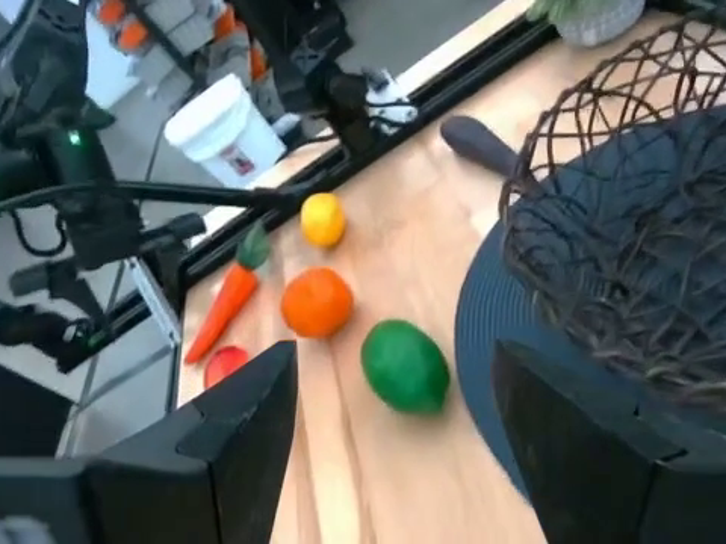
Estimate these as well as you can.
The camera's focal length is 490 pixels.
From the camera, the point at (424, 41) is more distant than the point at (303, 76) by 222cm.
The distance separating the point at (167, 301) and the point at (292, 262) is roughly 21cm.
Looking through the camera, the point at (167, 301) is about 71cm away.
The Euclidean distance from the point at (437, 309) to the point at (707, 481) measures 42cm.
